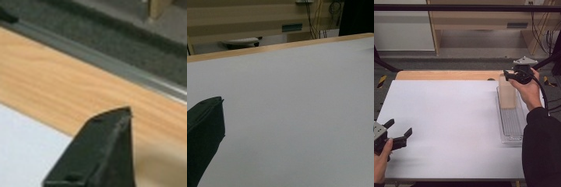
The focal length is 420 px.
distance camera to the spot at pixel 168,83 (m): 1.3
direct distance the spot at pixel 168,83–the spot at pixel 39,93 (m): 1.0
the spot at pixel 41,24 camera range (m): 1.6
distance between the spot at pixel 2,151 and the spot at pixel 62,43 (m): 1.2
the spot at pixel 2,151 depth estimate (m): 0.3
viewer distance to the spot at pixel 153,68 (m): 1.4
